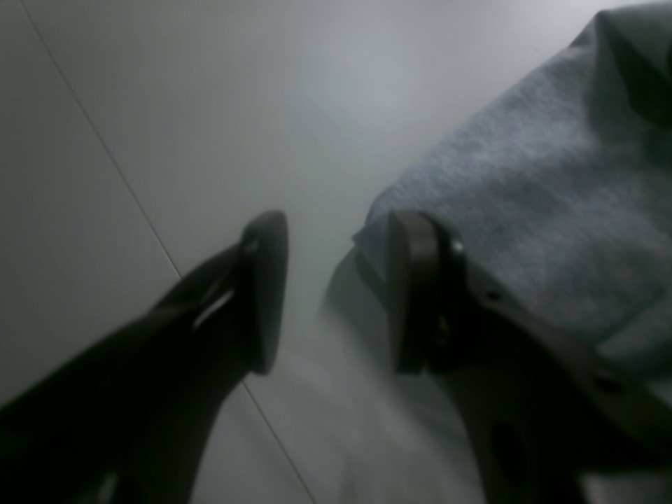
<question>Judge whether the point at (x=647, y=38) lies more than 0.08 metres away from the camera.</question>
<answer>Yes.</answer>
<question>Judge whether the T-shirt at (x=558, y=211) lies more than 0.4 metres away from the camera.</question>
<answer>No.</answer>
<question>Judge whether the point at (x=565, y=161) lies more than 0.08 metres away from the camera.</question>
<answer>Yes.</answer>
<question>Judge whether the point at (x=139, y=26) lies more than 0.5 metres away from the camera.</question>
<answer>No.</answer>
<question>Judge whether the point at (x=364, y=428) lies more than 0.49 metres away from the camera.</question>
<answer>No.</answer>
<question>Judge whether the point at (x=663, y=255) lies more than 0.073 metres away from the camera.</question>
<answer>Yes.</answer>
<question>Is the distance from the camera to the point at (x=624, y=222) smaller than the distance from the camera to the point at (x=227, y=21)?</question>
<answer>Yes.</answer>
